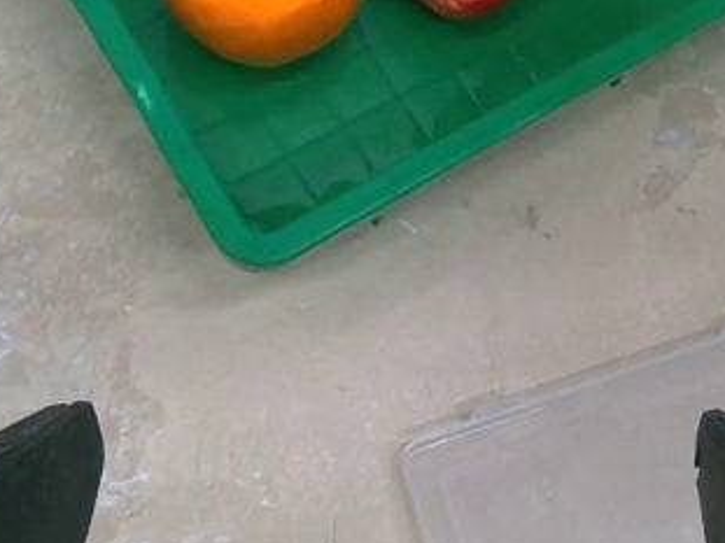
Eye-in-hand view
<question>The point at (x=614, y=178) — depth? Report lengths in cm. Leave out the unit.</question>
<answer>43</answer>
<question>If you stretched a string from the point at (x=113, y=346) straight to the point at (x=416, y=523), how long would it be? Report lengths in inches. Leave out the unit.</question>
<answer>5</answer>
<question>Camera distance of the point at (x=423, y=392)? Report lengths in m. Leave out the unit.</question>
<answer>0.40</answer>
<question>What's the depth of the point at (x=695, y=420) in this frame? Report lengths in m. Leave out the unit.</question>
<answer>0.41</answer>
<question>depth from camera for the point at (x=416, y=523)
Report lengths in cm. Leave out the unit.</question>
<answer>39</answer>
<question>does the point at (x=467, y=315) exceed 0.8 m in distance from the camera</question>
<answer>No.</answer>
